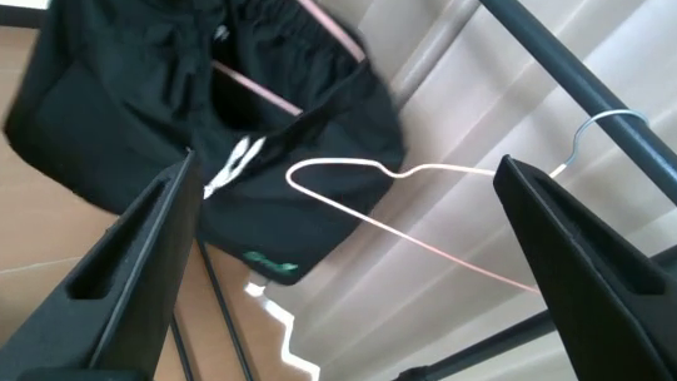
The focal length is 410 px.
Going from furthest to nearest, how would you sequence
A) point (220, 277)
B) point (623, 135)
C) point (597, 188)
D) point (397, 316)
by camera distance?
1. point (220, 277)
2. point (397, 316)
3. point (597, 188)
4. point (623, 135)

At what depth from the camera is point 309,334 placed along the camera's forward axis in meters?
1.342

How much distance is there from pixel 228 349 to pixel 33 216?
28.21 inches

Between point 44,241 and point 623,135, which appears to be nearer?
point 623,135

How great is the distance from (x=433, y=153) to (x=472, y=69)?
0.170 meters

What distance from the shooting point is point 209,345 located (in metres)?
1.195

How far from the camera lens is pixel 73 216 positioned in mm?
1221

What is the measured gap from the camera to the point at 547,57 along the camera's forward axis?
0.338m

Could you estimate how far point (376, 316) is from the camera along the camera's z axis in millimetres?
1049

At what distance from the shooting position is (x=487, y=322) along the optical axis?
773 millimetres

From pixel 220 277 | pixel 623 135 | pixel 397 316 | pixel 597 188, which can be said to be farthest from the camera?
pixel 220 277

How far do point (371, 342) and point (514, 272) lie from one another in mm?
531

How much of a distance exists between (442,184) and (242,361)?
0.840 metres

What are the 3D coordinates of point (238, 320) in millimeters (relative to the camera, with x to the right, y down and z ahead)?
(-323, 418, 1281)

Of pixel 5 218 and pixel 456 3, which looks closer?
pixel 456 3

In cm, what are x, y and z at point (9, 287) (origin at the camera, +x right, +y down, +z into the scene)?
(-88.7, 26.2, 103.2)

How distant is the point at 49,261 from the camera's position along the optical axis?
3.659ft

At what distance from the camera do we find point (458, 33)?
2.234ft

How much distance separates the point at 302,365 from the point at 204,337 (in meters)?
0.326

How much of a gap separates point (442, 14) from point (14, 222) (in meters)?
1.276

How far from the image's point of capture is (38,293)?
1055 millimetres

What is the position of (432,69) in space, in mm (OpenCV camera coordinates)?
(171, -222, 743)

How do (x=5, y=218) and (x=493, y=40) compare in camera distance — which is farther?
(x=5, y=218)
